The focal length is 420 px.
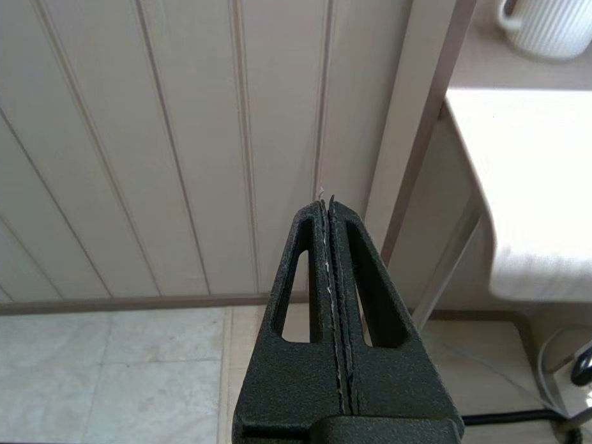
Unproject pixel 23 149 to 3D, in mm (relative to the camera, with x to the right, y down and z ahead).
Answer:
(-438, -117, 660)

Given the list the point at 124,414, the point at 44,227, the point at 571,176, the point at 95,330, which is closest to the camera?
the point at 571,176

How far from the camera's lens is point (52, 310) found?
1063 mm

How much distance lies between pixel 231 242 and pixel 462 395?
67.7 cm

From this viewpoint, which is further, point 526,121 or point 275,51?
point 275,51

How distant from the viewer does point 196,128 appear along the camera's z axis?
646 mm

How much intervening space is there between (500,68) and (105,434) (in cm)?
102.8

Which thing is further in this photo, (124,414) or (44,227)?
(124,414)

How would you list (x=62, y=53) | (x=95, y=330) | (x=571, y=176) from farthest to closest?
(x=95, y=330) > (x=62, y=53) > (x=571, y=176)

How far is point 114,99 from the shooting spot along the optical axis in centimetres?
60.1

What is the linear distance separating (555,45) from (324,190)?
1.313 ft

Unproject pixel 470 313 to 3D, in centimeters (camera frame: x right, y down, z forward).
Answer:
(48.3, 25.3, 114.5)

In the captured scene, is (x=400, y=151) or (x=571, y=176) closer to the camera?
(x=571, y=176)

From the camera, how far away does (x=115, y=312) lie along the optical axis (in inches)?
43.03

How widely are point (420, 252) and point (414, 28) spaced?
0.480 m

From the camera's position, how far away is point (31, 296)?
100.5cm

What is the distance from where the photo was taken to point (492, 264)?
1.108 feet

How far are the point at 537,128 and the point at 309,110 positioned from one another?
32.1 cm

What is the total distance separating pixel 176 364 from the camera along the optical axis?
1.010 m

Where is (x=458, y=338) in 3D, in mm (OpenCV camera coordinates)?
(435, 313, 1105)

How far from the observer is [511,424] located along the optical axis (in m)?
0.960

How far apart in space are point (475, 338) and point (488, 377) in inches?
4.19

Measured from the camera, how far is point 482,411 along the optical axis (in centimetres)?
97.9
